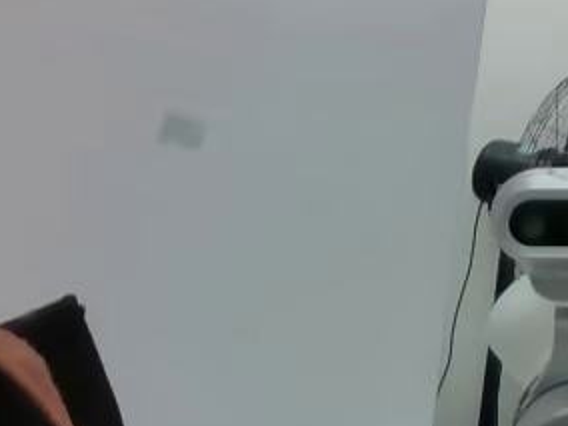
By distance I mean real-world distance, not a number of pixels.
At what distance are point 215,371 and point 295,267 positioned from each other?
99 mm

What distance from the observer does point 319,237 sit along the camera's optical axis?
0.88 meters

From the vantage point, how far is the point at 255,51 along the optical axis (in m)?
0.88

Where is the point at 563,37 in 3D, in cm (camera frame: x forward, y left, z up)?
(257.2, -57.6, 36.2)

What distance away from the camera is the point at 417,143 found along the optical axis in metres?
0.86

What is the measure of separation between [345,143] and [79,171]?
0.20 metres

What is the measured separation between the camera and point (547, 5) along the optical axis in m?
2.57

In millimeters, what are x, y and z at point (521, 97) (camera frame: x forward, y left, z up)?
(2594, -497, 242)

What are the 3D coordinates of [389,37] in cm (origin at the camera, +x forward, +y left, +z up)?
(86.1, -7.3, 12.2)

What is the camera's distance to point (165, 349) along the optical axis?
0.90 meters

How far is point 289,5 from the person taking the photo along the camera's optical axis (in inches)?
34.27

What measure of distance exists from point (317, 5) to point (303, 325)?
0.744 ft

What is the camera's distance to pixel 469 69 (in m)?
0.85

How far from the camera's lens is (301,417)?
88.5cm

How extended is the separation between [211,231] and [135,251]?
6.0cm

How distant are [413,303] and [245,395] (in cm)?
14.2

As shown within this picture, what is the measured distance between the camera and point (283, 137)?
0.88m

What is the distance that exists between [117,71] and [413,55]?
0.700ft
